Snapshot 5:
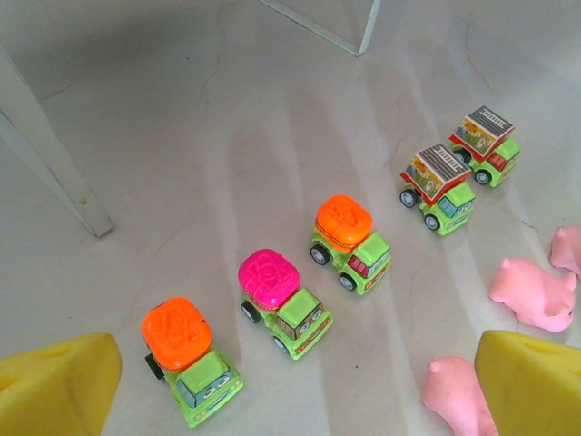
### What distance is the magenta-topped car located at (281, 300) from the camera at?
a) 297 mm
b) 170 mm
b

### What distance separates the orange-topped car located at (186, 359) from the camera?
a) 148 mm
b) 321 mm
a

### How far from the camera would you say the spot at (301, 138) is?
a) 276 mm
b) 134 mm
a

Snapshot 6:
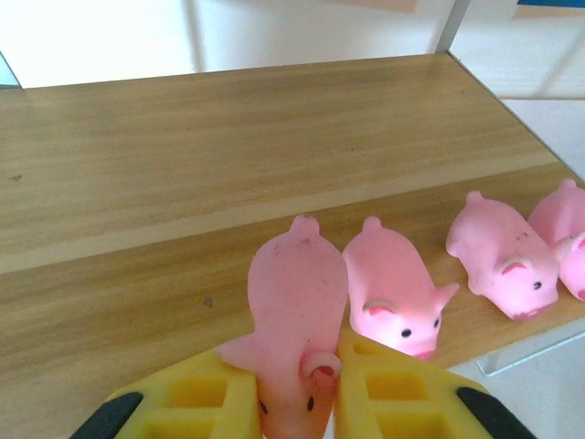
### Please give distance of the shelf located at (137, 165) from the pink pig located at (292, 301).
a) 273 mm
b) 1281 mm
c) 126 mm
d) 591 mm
c

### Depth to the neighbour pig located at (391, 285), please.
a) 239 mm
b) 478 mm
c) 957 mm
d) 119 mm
d

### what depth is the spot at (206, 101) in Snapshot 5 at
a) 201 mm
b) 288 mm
b

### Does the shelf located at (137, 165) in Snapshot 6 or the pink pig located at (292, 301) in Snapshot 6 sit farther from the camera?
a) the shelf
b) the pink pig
a

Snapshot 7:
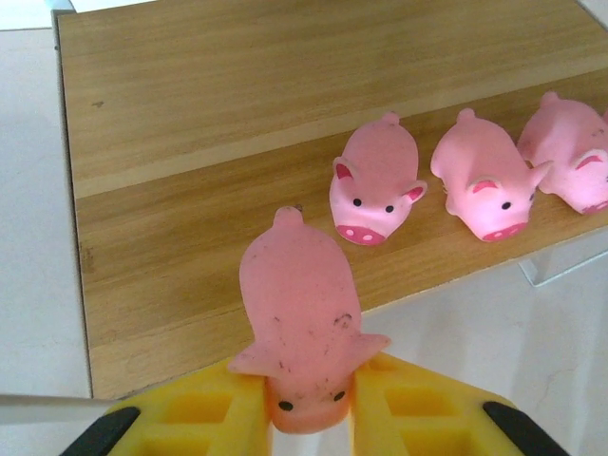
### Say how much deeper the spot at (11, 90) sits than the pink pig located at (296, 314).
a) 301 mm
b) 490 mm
a

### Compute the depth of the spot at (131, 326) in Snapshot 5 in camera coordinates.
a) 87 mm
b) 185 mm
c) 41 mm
b

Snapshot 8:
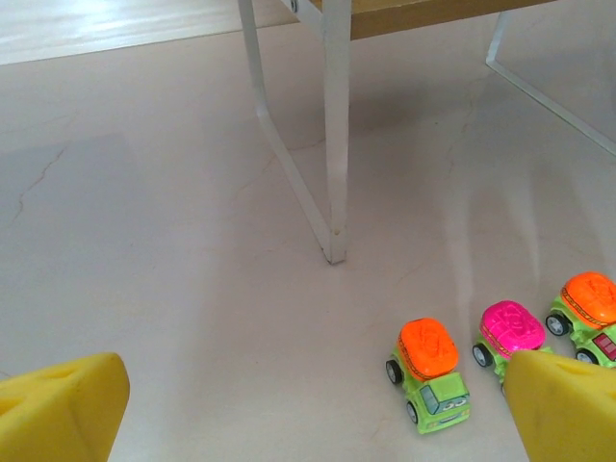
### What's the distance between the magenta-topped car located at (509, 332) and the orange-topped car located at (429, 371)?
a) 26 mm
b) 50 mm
b

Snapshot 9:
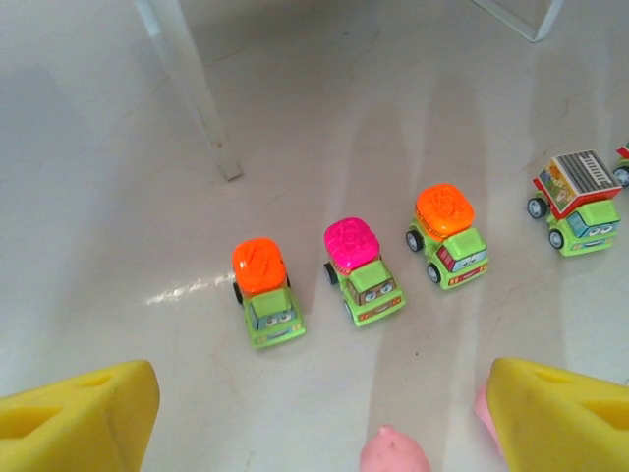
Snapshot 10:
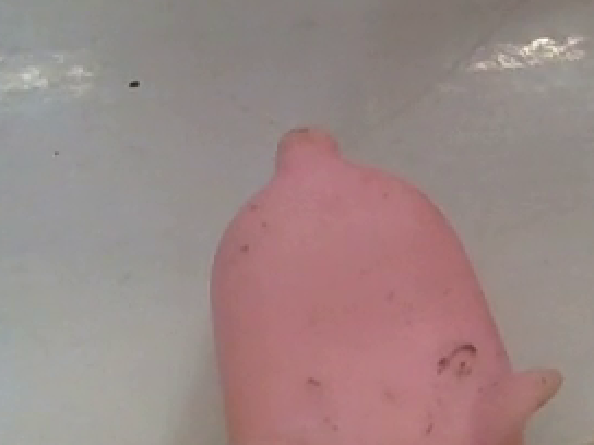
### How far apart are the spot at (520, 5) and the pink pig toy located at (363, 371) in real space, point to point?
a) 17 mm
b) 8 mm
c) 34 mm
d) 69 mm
d

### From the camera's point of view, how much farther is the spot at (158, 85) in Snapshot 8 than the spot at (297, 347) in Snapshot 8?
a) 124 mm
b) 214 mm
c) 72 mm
b

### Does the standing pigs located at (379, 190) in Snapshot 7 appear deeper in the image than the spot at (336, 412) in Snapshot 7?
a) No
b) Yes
b

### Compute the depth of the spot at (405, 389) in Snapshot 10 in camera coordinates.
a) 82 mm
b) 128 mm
a

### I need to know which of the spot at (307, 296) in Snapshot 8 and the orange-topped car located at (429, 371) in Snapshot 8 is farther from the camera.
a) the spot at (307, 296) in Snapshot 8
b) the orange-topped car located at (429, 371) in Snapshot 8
a

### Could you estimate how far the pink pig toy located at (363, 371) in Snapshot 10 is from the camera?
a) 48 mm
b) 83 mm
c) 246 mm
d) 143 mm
b

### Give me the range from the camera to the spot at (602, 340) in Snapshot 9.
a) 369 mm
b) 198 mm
b

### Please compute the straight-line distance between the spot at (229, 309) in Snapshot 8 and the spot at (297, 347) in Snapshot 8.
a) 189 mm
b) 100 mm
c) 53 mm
c

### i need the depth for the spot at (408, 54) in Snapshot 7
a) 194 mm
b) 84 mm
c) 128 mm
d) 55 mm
a

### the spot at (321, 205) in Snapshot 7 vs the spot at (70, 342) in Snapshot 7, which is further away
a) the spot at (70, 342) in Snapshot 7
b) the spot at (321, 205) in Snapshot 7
a

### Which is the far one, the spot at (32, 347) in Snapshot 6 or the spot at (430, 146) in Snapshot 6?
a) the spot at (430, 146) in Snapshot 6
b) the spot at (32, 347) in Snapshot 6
a

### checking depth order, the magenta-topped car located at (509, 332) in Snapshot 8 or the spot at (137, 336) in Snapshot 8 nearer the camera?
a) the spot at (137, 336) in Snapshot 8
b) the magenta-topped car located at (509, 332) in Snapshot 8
b

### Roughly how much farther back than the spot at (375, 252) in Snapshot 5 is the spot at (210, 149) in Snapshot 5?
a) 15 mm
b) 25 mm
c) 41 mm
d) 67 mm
d

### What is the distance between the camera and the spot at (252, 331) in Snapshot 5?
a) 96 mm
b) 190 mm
b

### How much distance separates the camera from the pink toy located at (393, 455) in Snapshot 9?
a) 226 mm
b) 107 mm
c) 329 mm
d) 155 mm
d

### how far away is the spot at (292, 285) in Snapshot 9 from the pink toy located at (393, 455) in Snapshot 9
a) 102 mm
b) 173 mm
a

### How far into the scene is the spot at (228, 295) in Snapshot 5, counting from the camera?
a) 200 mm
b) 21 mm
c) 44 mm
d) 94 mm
a

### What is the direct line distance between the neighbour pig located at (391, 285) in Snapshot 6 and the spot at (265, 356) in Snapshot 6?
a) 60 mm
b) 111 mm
a

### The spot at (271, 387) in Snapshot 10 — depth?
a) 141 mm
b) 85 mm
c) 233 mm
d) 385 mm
b

